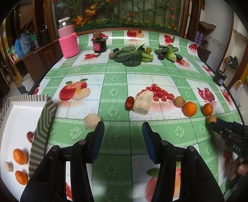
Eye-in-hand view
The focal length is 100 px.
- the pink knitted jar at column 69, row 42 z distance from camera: 11 inches.
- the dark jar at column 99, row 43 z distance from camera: 13 inches.
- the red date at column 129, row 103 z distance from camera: 7 inches.
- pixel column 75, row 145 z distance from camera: 3 inches.
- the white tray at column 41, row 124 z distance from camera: 5 inches.
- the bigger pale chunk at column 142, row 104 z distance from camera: 6 inches.
